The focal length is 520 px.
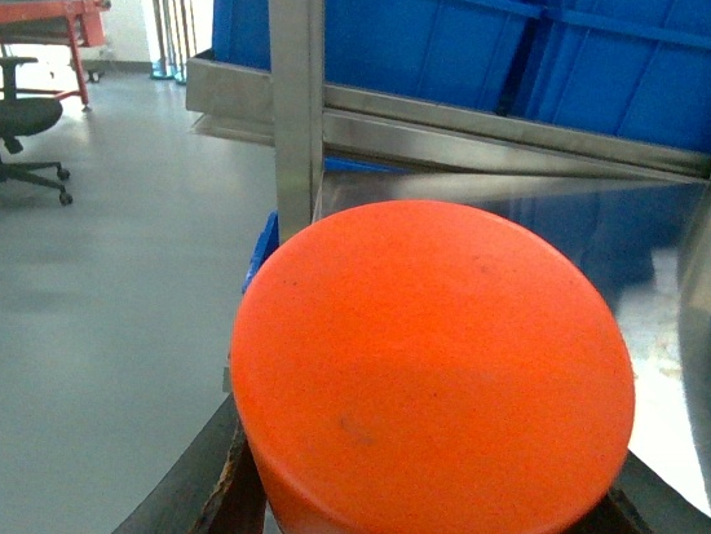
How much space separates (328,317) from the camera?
6.4cm

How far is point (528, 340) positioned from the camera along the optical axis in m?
0.062

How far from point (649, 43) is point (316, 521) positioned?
2.761 feet

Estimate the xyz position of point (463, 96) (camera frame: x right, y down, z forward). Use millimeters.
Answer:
(165, -264, 811)

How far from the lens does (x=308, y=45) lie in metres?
0.640

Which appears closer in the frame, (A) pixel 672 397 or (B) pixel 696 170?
(A) pixel 672 397

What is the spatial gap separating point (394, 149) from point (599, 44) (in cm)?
31.4

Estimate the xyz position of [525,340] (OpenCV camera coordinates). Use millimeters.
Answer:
(20, 9, 62)

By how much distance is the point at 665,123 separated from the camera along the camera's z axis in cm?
77.5

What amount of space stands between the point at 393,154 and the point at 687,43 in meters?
0.421

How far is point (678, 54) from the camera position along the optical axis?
0.723 metres

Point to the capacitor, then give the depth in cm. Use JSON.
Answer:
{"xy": [433, 383], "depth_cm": 6.1}

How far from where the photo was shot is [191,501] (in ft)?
0.215

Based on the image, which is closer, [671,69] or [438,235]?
[438,235]

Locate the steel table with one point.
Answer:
(698, 325)

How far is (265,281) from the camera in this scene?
6.8 cm

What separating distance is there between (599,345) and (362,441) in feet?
0.100

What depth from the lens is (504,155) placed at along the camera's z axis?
0.732 meters

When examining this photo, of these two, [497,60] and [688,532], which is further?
[497,60]
